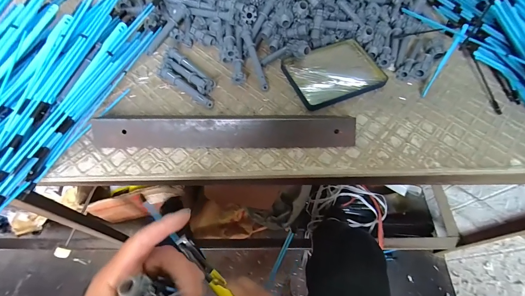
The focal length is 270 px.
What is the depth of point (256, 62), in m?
0.371
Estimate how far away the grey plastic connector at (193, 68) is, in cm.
38.1
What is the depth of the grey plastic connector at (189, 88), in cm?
36.5
